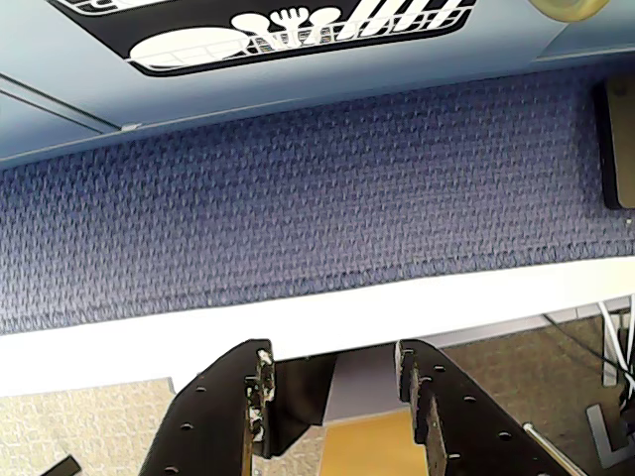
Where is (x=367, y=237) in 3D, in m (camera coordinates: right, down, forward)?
(0.012, 0.001, 0.277)

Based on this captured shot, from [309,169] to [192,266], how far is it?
0.214 ft

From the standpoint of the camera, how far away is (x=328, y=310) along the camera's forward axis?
28.8 cm

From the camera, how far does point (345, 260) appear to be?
27.8cm

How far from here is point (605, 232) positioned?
278 millimetres

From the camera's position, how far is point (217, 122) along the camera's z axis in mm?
274

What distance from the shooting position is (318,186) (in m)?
0.28

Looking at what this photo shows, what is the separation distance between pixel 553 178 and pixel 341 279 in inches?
3.96

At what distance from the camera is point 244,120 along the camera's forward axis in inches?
10.77

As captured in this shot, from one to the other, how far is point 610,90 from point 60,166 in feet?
0.78

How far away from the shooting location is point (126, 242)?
0.28 meters

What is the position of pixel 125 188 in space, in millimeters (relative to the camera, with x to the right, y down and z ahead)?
(-92, -20, 276)

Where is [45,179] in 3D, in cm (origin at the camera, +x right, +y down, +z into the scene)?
(-12.9, -2.4, 27.7)

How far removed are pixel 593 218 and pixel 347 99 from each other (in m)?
0.12

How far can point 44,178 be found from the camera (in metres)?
0.28

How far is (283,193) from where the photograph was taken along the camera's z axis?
0.28m

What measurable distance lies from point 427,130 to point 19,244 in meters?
0.19

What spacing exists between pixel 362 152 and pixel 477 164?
0.161 feet
